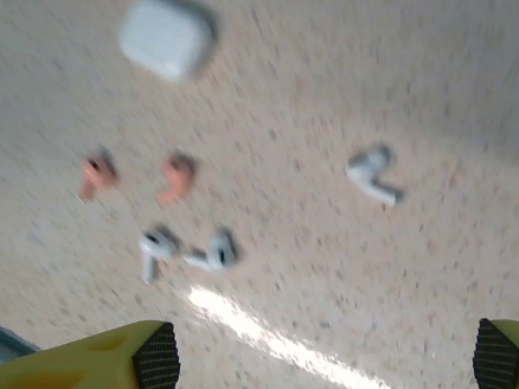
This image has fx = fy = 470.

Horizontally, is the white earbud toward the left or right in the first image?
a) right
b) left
a
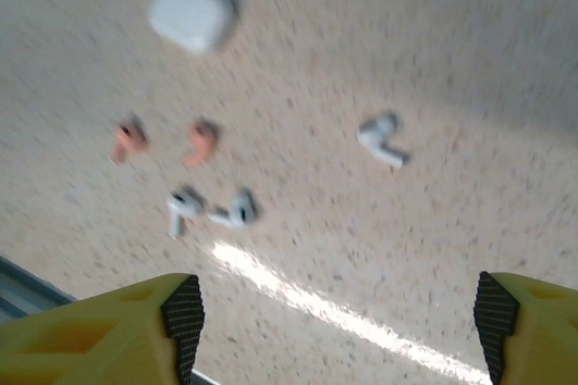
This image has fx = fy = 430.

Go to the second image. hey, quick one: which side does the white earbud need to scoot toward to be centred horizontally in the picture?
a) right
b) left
b
